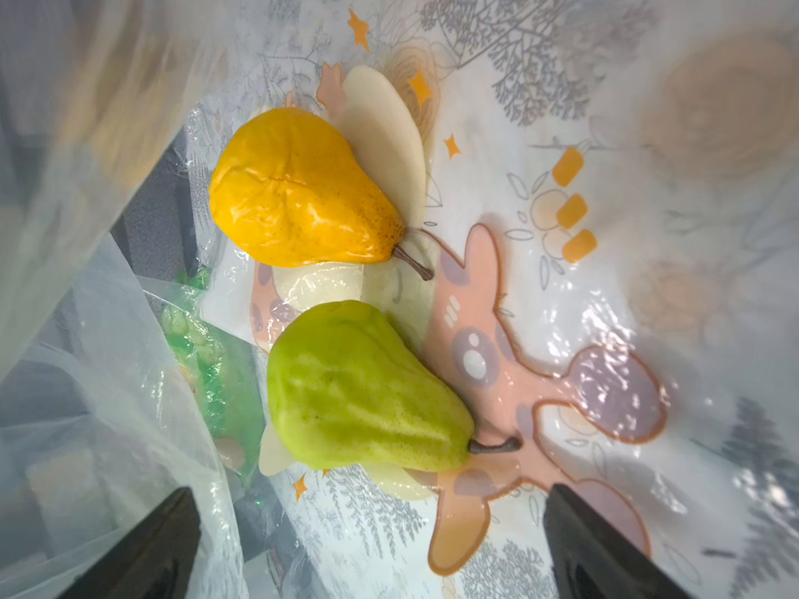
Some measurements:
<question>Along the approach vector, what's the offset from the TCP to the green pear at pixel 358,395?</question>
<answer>51 mm</answer>
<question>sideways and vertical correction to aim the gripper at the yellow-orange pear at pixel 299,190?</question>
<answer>27 mm left and 54 mm up</answer>
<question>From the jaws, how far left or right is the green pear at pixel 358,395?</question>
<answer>4 mm left</answer>
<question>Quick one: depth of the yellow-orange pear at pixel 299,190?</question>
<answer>149 mm</answer>
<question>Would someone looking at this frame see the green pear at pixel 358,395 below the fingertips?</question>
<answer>no</answer>
